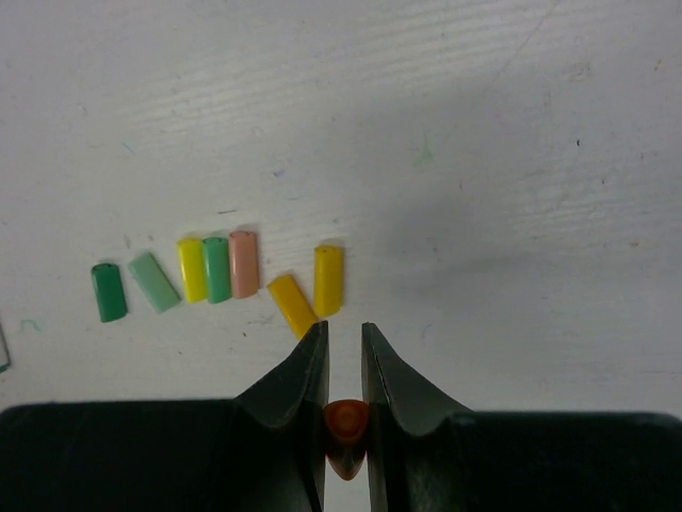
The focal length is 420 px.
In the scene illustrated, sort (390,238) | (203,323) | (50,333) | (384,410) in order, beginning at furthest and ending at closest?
(50,333)
(203,323)
(390,238)
(384,410)

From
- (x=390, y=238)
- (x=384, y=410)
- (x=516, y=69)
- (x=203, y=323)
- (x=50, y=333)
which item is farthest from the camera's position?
(x=50, y=333)

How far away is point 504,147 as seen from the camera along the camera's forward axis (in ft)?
0.512

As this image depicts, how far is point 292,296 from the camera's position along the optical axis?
19.7 centimetres

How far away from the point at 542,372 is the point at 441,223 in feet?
0.272

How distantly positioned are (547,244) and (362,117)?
0.089 metres

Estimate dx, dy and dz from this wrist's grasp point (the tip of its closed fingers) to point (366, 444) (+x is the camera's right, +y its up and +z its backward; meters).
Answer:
(0.006, -0.027, 0.045)

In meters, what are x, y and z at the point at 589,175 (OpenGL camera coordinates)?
(0.088, 0.032, -0.153)

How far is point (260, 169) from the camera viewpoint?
0.183 m

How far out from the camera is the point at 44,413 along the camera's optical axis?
34 millimetres

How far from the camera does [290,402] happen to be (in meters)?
0.080

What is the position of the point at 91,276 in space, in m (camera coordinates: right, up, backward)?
(-0.144, -0.008, -0.231)

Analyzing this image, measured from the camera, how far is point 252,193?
18.8 centimetres

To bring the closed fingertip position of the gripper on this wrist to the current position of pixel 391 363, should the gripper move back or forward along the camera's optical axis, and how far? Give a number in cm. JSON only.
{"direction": "back", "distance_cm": 4.6}

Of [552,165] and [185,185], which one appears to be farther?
[185,185]

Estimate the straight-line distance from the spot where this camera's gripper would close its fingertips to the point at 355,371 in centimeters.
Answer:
7.3

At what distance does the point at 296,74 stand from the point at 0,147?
166 millimetres

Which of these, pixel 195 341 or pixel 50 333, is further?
pixel 50 333

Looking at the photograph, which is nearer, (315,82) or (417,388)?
(417,388)

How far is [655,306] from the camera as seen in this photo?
0.164m

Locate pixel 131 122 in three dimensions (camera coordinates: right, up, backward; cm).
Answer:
(-9.9, 6.4, -18.9)

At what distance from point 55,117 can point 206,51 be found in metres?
0.089

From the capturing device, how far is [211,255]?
0.643 feet

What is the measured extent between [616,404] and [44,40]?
0.302 metres

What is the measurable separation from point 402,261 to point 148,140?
0.128 meters

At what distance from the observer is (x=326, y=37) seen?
15.7 cm

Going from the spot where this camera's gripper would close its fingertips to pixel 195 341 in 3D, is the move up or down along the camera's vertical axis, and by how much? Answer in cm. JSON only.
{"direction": "down", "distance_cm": 2.6}
